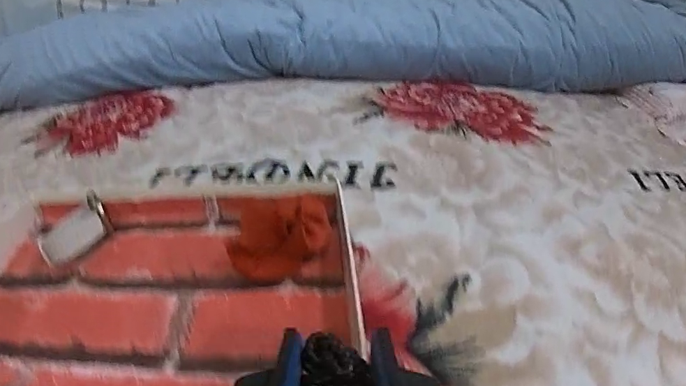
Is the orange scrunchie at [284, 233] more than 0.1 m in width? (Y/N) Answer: N
